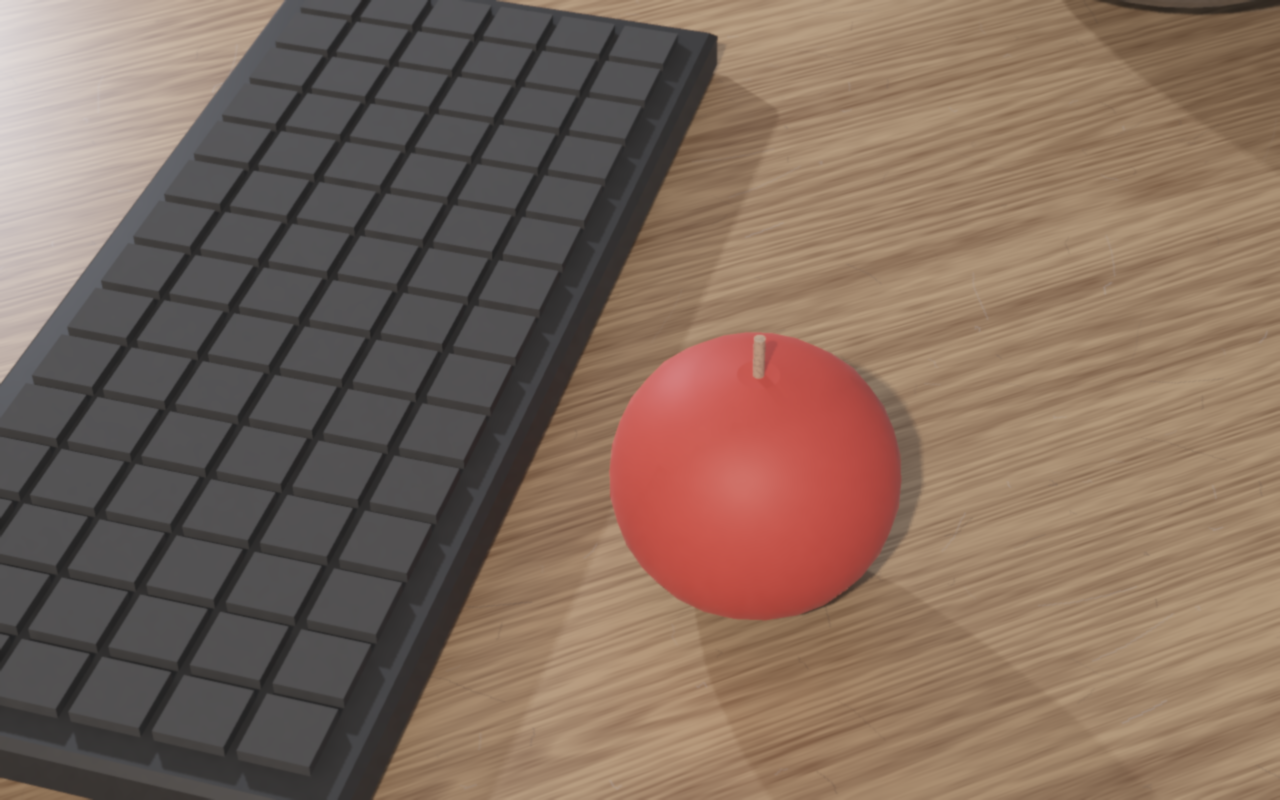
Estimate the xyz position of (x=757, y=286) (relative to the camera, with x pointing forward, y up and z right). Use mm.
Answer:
(623, 30, 31)

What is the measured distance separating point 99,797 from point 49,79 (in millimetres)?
278

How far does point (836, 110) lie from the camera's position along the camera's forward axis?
68.3 centimetres

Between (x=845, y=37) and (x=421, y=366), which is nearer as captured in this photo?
(x=421, y=366)

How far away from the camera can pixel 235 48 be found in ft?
2.329

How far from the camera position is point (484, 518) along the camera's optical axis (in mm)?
542

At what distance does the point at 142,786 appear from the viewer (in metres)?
0.486

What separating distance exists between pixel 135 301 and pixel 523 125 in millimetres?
122

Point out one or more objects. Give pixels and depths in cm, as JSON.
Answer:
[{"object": "keyboard", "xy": [313, 390], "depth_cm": 56.8}]

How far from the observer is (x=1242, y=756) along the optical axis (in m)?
0.504

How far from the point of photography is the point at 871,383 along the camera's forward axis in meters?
0.594

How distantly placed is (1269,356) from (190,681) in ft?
0.931

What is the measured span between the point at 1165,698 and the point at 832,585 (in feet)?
0.255

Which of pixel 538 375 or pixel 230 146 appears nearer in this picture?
pixel 538 375

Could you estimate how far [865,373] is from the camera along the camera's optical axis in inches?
23.51

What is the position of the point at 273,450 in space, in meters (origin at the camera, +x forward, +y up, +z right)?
(0.552, -0.012, -0.086)

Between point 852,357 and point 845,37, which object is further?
point 845,37

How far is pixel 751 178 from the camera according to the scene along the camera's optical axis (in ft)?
2.163
